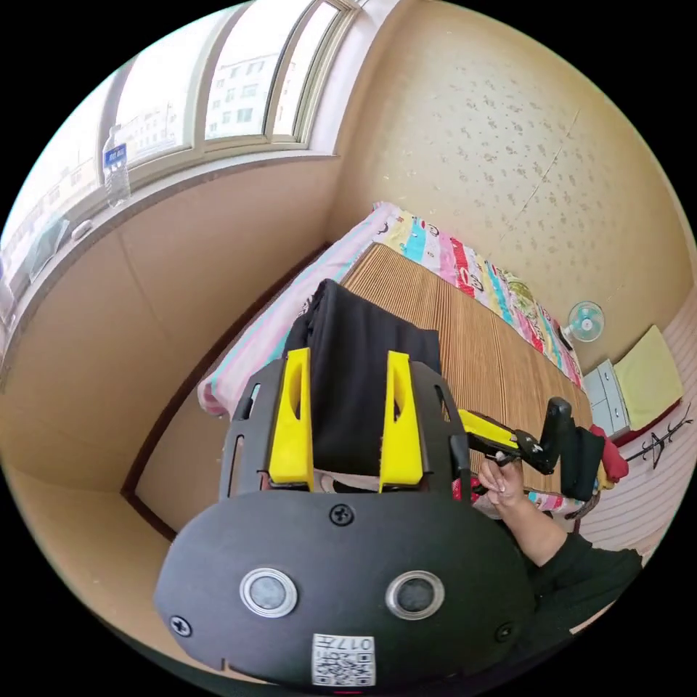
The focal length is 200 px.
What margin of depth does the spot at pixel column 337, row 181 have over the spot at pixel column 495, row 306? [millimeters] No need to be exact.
239
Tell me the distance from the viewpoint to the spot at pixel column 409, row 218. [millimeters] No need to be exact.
1144
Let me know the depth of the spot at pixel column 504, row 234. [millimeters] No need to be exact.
1046
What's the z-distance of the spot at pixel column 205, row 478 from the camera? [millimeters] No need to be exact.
683
